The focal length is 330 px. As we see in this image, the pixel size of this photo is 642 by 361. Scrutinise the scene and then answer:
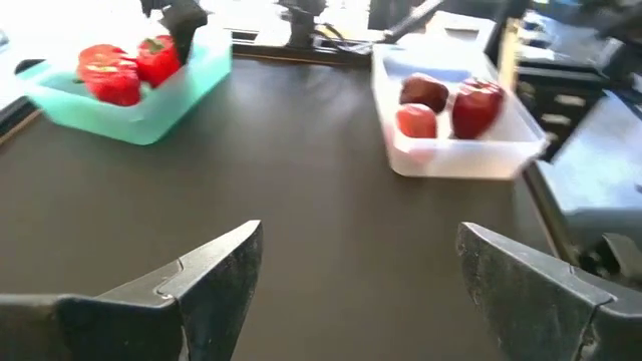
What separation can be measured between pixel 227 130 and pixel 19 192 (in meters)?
0.25

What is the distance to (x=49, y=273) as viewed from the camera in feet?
0.99

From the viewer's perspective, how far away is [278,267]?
1.061 feet

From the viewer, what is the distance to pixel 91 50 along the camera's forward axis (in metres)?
0.45

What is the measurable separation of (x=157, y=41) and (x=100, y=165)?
0.20 metres

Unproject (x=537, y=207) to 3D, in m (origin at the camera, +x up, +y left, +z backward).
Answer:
(-0.029, -0.268, -0.404)

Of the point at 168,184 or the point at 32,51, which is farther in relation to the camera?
the point at 32,51

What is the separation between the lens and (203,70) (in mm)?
506

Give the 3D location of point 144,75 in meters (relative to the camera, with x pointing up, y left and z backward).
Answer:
(0.155, 0.256, -0.461)

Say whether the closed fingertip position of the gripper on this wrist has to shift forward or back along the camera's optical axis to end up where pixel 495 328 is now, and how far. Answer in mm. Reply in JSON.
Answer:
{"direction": "back", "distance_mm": 23}

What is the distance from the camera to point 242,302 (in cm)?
10.1

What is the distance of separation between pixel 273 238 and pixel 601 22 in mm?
661

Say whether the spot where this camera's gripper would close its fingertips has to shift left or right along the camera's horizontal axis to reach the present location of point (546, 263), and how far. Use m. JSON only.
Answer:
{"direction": "right", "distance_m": 0.041}

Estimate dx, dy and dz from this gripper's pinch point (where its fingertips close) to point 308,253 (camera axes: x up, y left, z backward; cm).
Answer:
(-5.3, 2.6, -22.7)

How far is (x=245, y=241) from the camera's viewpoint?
0.312 feet

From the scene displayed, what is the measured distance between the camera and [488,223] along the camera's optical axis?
0.38 metres

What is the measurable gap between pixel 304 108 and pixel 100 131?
0.29 meters

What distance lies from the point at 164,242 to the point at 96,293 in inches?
2.78

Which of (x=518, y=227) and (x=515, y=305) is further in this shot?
(x=518, y=227)

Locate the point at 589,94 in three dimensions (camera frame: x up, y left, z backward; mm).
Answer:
(167, -497, -601)

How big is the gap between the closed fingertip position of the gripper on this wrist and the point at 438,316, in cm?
23.7

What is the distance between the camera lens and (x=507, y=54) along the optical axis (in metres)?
0.54

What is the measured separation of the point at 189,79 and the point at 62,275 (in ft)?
0.98

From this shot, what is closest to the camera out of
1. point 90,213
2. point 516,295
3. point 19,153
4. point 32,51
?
point 516,295

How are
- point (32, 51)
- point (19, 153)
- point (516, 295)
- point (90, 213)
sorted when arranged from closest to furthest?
point (516, 295) → point (90, 213) → point (19, 153) → point (32, 51)

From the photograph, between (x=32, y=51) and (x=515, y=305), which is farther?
(x=32, y=51)

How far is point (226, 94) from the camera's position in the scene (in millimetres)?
531
